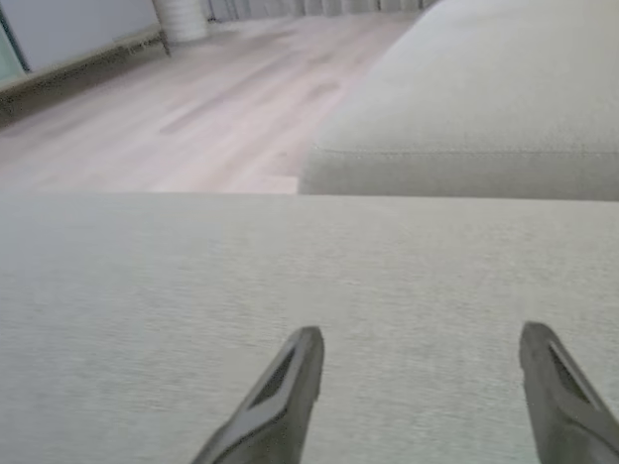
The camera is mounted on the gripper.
Give me the range from the camera to the surface at (131, 20). Round it. Tell me briefly. I'd estimate 293 centimetres.
Report the depth value at the surface at (301, 421). Round it. Tell me briefly. Roughly 9 centimetres.
Estimate the true distance between the surface at (57, 61) and the surface at (131, 20). Round it. Tell me briefly. roughly 58 centimetres
Estimate, in the real 3D scene, the distance from the surface at (579, 252) to the surface at (301, 421). Round it. Tell me briefly. It's about 24 centimetres.
Okay, how far behind the surface at (59, 383) does the surface at (12, 104) sit? Round it. Tell me briefly. It's 244 centimetres deeper.
I wonder if the surface at (391, 153) is further away from the camera than the surface at (579, 252). Write 1 for yes and 0 for no. 1
Where along the depth axis is the surface at (57, 61), counting from the camera? Round it. Tell me briefly. 251 centimetres, roughly.
Distance between the surface at (12, 104) and the surface at (391, 153) please
Round it. Tell me briefly. roughly 263 centimetres
